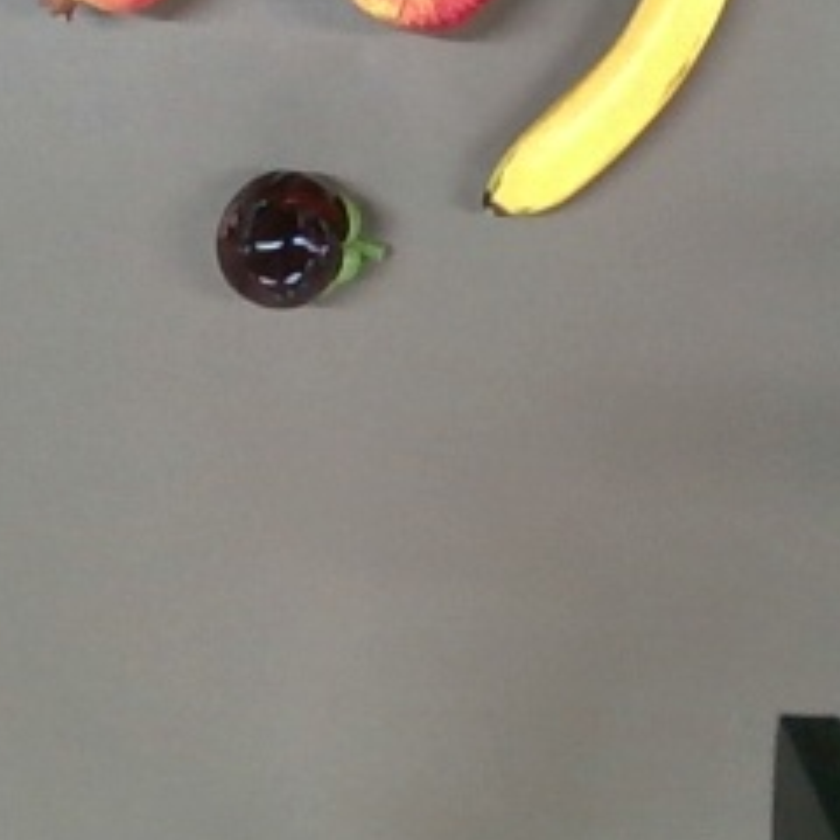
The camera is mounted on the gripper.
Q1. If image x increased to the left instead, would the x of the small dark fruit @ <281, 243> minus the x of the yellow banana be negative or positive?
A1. positive

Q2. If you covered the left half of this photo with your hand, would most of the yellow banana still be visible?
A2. yes

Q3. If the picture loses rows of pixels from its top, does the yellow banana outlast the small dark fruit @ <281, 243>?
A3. no

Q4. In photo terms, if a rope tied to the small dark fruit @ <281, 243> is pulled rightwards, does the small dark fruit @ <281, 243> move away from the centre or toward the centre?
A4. toward the centre

